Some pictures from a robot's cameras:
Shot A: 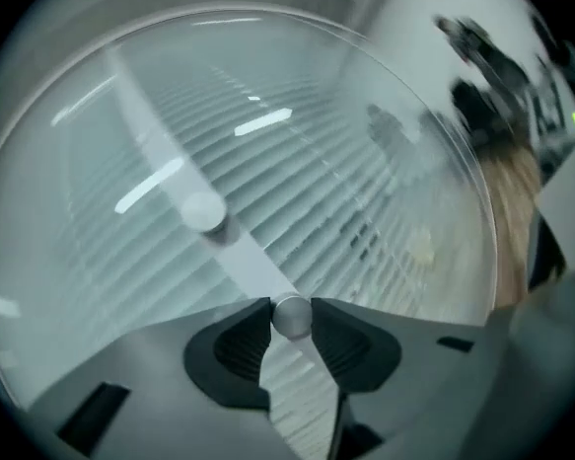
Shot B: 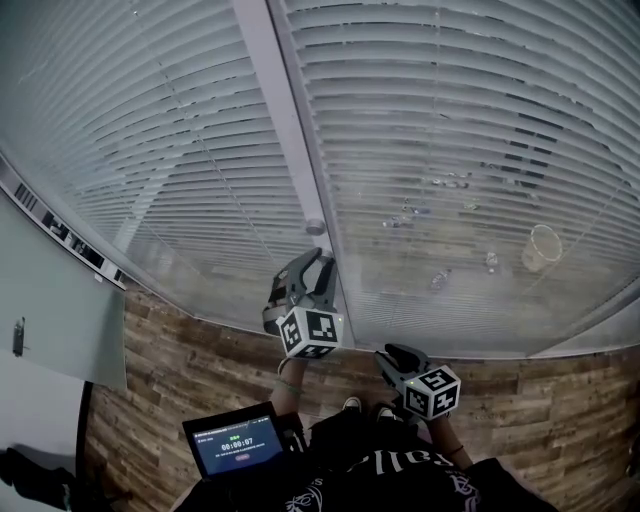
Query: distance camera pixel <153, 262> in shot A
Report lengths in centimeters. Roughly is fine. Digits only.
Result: 12
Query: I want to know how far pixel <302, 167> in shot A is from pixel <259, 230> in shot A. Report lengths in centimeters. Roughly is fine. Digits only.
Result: 10
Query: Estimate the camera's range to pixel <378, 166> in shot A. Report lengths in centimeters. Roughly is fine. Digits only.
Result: 24
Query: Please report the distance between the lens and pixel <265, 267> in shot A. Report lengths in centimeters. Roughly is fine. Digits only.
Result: 12
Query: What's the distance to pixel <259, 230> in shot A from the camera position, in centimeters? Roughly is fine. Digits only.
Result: 16
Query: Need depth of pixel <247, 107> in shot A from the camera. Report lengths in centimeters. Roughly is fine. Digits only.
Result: 19
